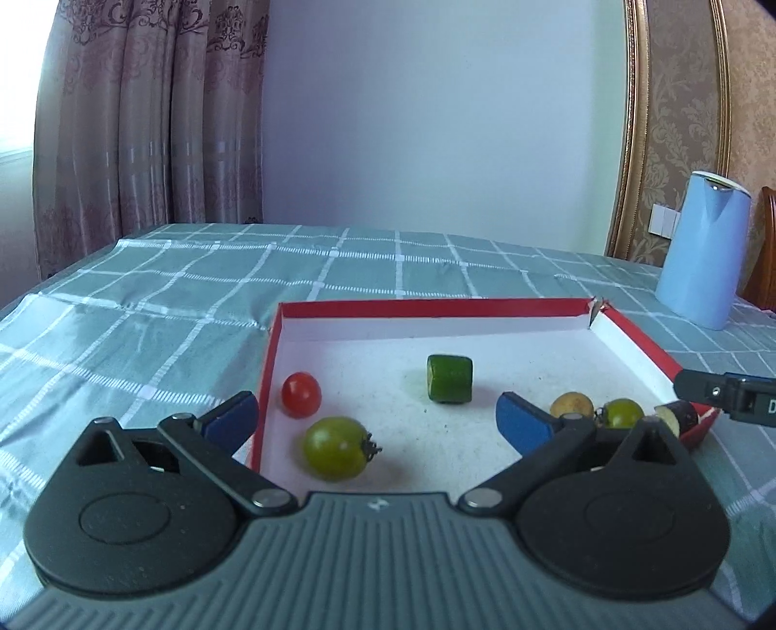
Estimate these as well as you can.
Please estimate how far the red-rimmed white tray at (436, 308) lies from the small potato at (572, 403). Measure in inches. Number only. 6
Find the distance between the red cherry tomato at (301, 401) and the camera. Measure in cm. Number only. 21
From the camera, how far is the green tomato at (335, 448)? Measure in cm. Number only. 16
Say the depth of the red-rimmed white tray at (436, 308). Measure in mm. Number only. 312
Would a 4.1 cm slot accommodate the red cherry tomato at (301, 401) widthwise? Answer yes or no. yes
